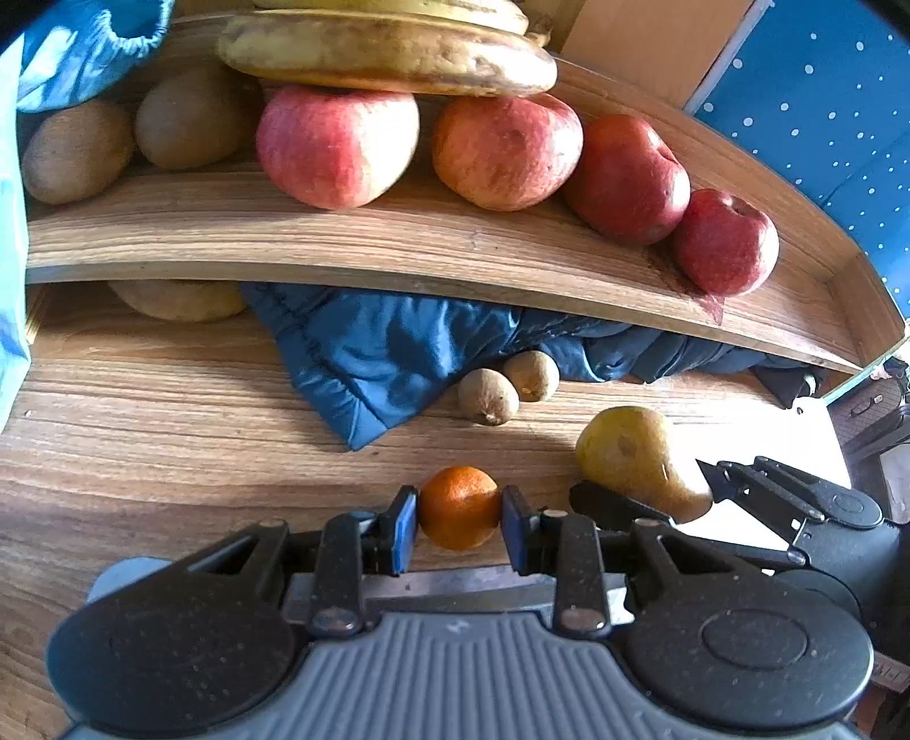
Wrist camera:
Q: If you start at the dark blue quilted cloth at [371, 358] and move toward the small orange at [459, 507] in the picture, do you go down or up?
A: Down.
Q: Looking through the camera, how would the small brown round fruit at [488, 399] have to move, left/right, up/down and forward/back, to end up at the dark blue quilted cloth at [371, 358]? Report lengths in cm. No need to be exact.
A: 5cm left, 2cm up, 1cm back.
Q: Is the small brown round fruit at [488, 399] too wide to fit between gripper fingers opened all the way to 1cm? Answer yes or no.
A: Yes.
